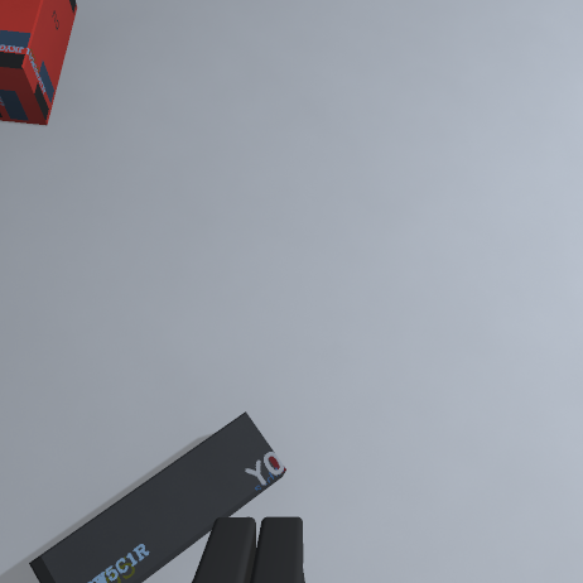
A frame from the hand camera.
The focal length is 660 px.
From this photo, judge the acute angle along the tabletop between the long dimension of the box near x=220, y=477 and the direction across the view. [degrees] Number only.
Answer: 36
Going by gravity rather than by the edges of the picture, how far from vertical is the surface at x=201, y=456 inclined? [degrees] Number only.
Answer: 90
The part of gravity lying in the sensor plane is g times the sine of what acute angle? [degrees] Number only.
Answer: 23
